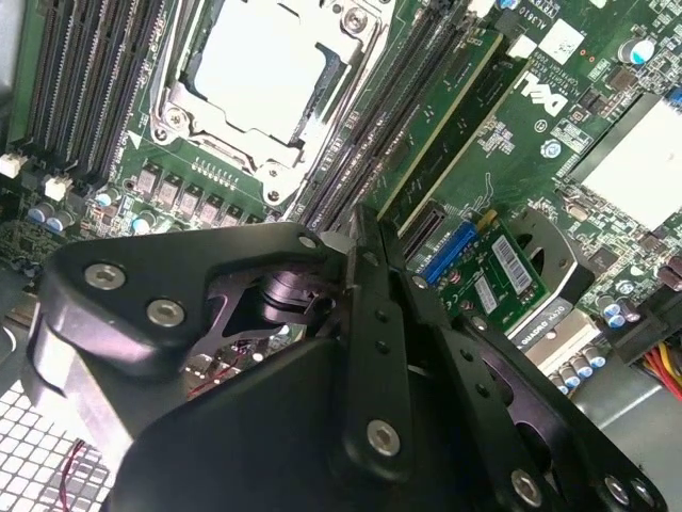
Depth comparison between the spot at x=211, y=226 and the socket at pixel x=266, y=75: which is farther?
spot at x=211, y=226
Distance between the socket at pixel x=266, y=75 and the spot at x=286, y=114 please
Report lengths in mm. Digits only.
17
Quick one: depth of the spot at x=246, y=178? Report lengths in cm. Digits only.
19.5
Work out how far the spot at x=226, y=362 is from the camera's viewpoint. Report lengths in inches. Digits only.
9.4
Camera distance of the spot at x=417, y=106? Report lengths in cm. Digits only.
17.3
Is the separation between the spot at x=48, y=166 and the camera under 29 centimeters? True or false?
True.
